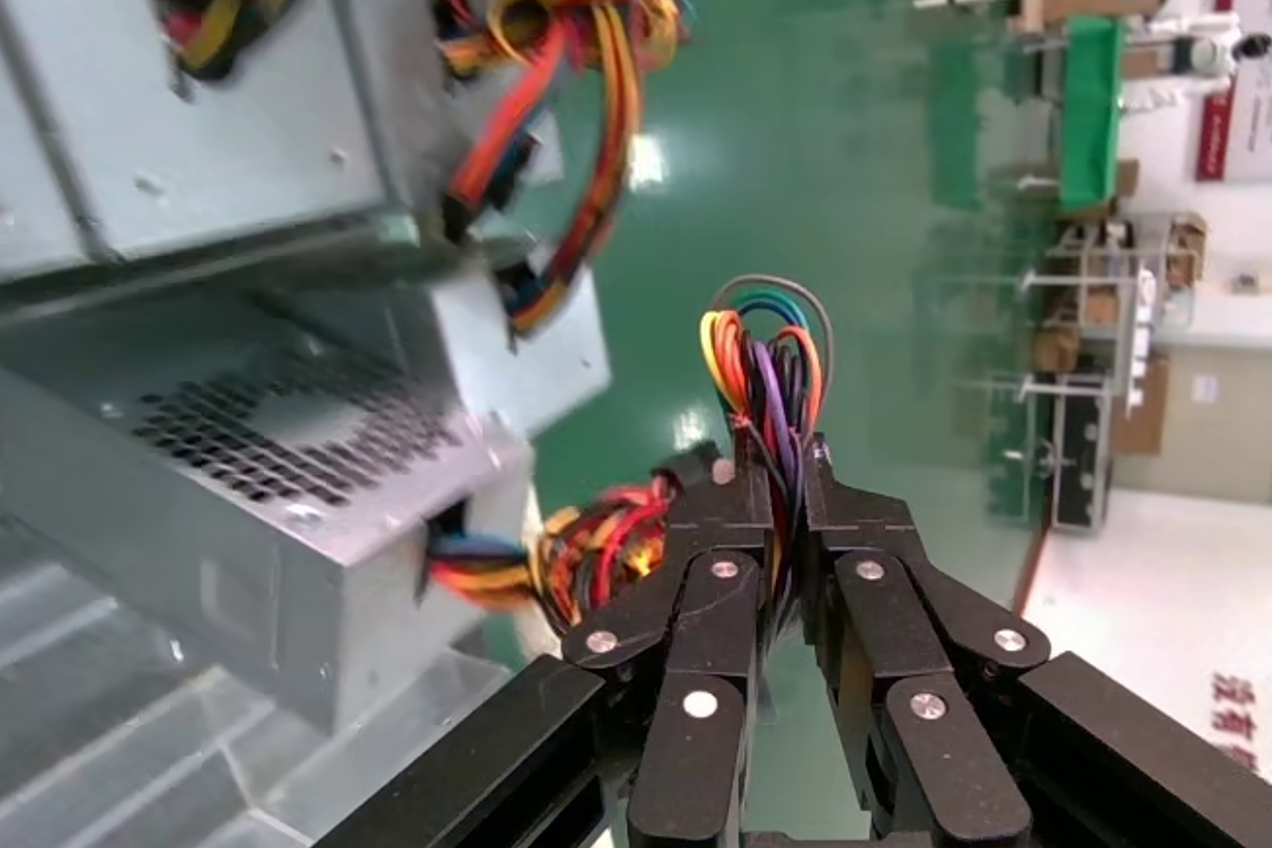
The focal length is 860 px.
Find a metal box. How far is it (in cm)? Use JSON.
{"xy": [231, 464], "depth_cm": 25.7}
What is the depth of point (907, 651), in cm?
9.8
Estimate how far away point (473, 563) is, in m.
0.284
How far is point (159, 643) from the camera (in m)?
0.364
